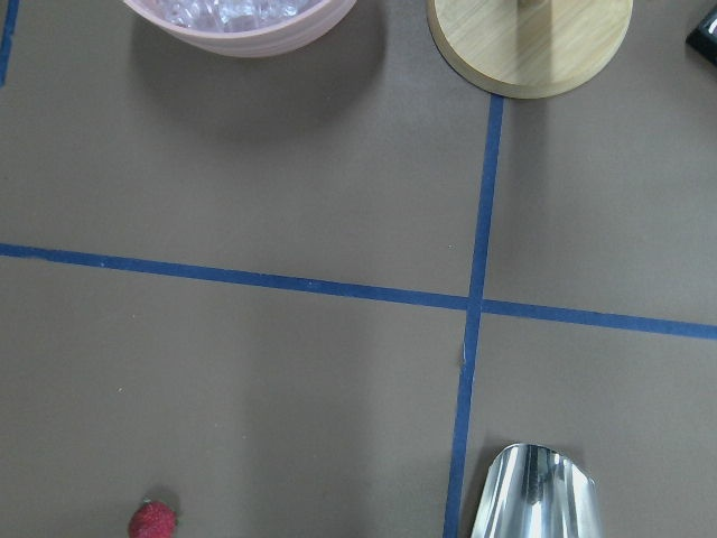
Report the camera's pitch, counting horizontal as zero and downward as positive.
~84 deg.
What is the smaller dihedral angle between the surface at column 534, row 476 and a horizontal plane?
~11 deg.
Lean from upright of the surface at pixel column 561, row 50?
~87 deg.
